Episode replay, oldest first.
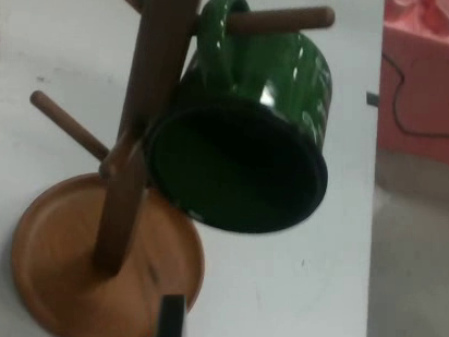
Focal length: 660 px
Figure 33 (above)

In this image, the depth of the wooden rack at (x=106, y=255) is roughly 493 millimeters.
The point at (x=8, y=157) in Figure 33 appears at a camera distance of 556 millimeters.
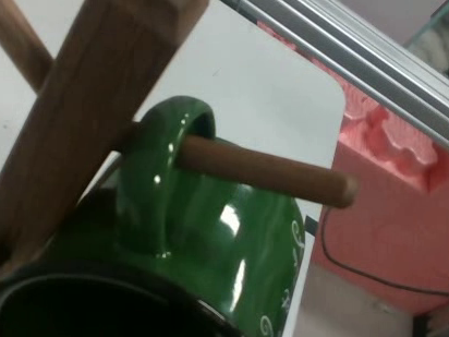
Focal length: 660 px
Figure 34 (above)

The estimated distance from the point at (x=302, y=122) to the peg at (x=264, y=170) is 491 millimeters.
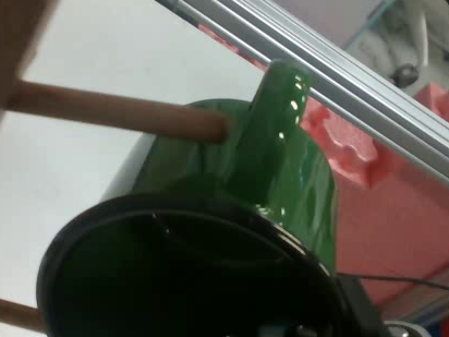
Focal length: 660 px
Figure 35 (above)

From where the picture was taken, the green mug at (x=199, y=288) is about 208 millimeters away.
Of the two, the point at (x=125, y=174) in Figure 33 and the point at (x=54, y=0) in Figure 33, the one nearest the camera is the point at (x=125, y=174) in Figure 33.
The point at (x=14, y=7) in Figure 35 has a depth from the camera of 173 millimeters.
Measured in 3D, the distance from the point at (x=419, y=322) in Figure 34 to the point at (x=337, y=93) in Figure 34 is 829 millimeters.
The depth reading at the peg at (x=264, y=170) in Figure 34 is 170 millimeters.
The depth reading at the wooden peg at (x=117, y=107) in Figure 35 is 183 millimeters.
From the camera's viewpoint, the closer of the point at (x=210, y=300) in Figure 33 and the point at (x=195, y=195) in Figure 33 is the point at (x=195, y=195) in Figure 33.
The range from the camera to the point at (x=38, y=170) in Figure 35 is 516 millimeters.
